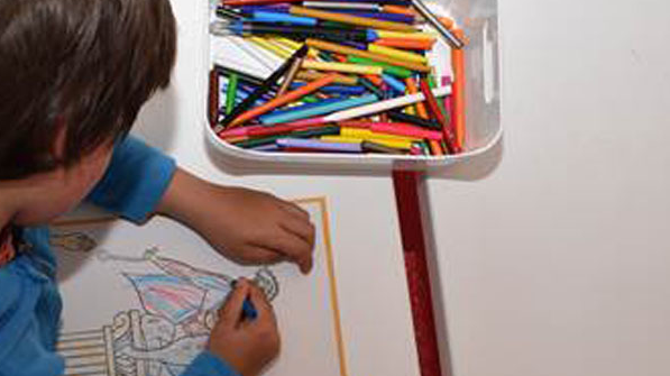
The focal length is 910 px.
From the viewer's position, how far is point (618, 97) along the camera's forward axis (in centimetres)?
81

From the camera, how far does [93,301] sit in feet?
2.30

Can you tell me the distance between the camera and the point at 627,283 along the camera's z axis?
0.77 metres

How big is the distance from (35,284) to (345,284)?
10.3 inches

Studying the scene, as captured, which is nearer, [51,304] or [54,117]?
[54,117]

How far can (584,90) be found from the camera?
0.81 meters

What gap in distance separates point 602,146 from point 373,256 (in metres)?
0.22

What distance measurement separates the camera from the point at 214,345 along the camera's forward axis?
0.68 meters

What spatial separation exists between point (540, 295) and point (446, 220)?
10cm

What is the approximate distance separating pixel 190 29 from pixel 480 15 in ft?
0.80

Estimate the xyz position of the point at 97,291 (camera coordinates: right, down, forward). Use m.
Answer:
(-0.19, 0.08, 0.70)

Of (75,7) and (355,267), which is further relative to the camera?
(355,267)

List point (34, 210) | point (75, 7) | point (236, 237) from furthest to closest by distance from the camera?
point (236, 237) → point (34, 210) → point (75, 7)

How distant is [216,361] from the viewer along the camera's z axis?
664 millimetres

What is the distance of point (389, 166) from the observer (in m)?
0.75

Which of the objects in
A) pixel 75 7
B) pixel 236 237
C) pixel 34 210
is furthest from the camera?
pixel 236 237

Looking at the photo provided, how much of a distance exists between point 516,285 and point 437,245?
0.24ft

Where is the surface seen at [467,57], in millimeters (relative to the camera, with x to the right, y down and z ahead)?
(111, -110, 799)

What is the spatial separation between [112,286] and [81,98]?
266mm

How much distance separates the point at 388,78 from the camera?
2.57 feet

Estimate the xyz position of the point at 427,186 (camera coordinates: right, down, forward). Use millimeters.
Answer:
(74, -1, 759)

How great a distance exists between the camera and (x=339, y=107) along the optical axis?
2.49ft
